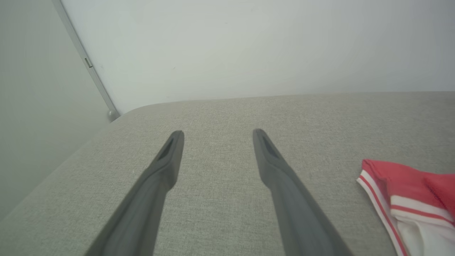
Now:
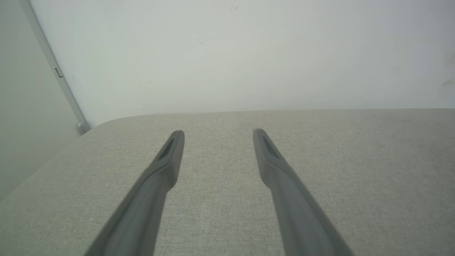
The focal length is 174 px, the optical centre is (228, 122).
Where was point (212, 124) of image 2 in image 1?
[239, 110]
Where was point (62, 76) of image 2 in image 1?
[92, 66]
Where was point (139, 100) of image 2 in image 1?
[164, 87]
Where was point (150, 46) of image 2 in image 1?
[173, 30]
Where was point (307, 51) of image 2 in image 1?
[348, 26]
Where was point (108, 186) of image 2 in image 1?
[135, 173]
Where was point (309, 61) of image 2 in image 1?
[349, 37]
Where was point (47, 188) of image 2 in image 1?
[77, 173]
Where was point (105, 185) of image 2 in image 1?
[131, 171]
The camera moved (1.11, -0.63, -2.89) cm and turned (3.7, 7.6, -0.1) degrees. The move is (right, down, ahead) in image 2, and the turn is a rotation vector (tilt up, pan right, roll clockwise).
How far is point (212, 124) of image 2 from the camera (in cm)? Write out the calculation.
In image 1: (239, 110)
Lens distortion: small
Without the rotation = (239, 110) rotated by (-3.7, -7.6, 0.1) degrees = (216, 121)
Disparity in x = 216 − 212 = 4 px, too small to triangulate
Estimated depth ≈ 40.4 cm
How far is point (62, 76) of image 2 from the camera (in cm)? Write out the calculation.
In image 1: (92, 66)
Lens distortion: too large to triangulate
Estimated depth ≈ 65.5 cm
